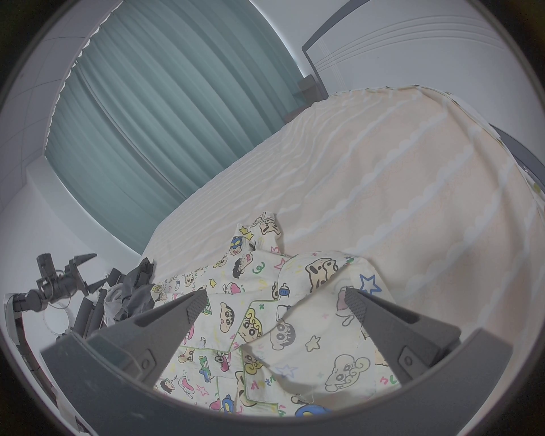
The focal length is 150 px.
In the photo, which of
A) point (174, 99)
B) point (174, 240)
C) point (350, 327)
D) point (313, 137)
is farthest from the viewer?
point (174, 99)

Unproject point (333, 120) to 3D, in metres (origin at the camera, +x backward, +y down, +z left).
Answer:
(-0.317, -0.250, -0.157)

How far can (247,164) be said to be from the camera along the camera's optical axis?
31.85 inches

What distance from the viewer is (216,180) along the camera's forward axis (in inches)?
39.66

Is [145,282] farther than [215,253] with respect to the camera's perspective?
Yes

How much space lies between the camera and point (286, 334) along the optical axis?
0.501ft

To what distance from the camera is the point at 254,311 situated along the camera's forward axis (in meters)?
0.193

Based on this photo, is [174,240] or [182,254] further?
[174,240]

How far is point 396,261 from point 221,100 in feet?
4.932

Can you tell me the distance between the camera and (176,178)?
1.379 metres

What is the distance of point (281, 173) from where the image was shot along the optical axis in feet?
1.491

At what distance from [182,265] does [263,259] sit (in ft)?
1.240

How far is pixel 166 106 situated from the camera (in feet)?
3.082

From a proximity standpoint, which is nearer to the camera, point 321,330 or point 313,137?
point 321,330

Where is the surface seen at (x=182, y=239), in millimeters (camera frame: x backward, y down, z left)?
(-623, 100, 419)

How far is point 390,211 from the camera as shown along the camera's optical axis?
0.159 meters

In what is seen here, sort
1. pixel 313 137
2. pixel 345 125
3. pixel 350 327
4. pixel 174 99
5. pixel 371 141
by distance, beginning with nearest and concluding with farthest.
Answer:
1. pixel 350 327
2. pixel 371 141
3. pixel 345 125
4. pixel 313 137
5. pixel 174 99

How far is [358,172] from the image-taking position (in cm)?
21.6

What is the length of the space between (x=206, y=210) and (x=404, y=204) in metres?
0.717

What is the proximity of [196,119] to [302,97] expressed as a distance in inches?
38.69

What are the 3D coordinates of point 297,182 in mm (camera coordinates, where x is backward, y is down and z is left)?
(-373, -91, -65)

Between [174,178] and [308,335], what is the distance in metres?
1.731

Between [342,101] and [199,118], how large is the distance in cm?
123.6
